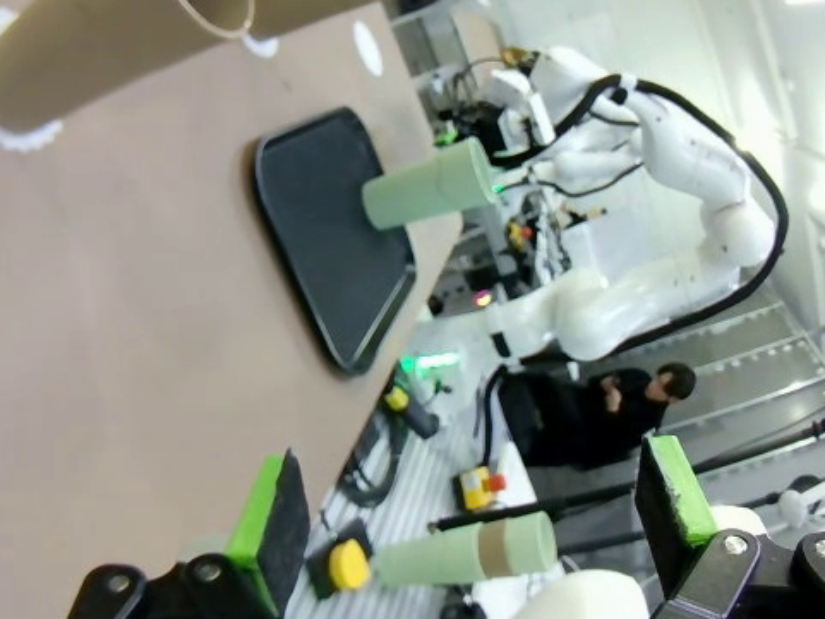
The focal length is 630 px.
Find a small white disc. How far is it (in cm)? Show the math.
Pixel: (369, 47)
Edges: (355, 23), (380, 74)
Size in the image = sqrt((380 - 355)**2 + (74 - 23)**2) = 57 px
Real size ~ 9.9 cm
Distance from the camera = focal length * real size / size in the image = 630 * 9.9 / 57 = 109.4 cm
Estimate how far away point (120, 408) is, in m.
0.35
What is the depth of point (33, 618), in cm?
23.2
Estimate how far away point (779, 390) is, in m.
3.77
